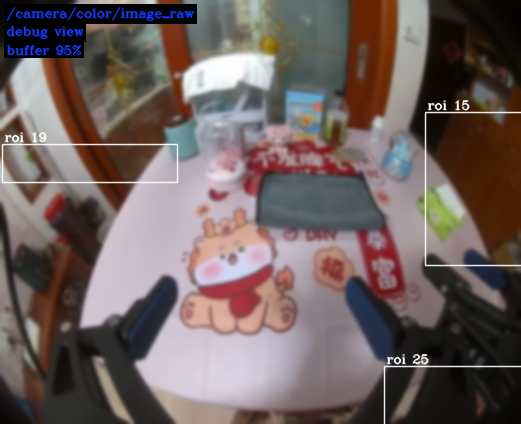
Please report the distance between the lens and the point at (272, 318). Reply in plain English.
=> It's 0.315 metres away.
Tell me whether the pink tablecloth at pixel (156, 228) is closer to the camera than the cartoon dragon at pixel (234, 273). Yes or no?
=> no
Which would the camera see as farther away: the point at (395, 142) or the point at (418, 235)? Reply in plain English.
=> The point at (395, 142) is farther.
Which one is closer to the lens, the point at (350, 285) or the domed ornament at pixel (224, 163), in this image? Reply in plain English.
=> The nearer one is the point at (350, 285).
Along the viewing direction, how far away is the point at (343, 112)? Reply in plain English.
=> It's roughly 0.523 metres from the lens.
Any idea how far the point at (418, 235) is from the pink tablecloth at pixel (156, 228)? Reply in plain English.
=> approx 0.658 metres
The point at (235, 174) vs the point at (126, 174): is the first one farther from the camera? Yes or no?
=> no
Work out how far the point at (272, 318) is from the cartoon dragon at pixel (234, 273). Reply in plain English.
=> Around 0.112 metres, point to point.
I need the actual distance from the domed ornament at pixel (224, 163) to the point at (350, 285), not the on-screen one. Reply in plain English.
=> Just about 0.425 metres.
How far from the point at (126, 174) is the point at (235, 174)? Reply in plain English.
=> Close to 1.019 metres.
